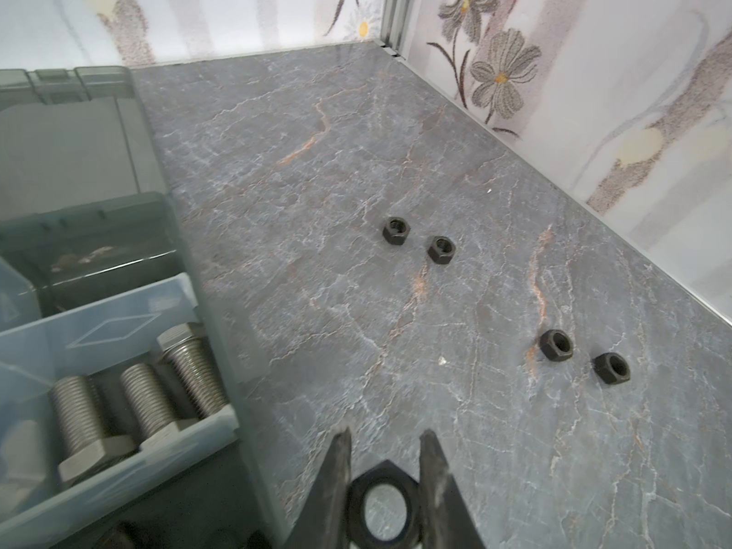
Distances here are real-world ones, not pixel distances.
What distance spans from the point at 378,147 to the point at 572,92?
0.910 ft

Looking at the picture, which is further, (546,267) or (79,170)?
(546,267)

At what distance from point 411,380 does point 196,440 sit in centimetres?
12.4

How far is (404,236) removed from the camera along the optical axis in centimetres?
25.5

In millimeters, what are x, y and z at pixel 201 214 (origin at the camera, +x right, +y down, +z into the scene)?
(-125, -43, 243)

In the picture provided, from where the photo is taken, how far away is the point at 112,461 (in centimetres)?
13.9

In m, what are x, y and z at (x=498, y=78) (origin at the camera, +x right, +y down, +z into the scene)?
(0.200, -0.274, 0.444)

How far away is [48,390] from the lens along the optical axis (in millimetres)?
154

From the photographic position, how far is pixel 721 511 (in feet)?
0.630

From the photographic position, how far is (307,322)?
0.212 m

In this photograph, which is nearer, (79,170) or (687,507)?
(687,507)

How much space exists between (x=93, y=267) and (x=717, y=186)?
578mm

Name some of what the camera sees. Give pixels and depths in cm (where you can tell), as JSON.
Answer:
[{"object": "case wall", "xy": [226, 421], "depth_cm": 12.9}, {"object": "black hex nut", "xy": [382, 508]}]

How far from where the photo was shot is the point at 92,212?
174 mm

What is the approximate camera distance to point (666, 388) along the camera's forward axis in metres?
0.236

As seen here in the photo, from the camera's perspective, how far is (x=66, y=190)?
231 mm

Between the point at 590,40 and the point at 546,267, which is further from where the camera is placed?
the point at 590,40

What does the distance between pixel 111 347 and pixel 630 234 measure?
0.550 meters
